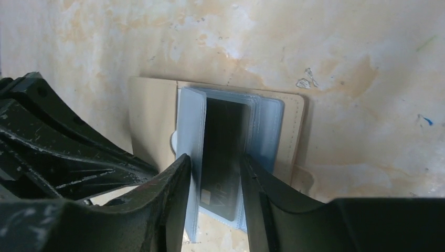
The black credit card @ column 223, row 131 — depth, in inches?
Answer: 5.8
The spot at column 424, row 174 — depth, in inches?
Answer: 4.1
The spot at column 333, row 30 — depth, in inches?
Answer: 4.6
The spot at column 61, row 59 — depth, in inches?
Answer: 12.6
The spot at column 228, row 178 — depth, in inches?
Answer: 6.0
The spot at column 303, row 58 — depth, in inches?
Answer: 5.1
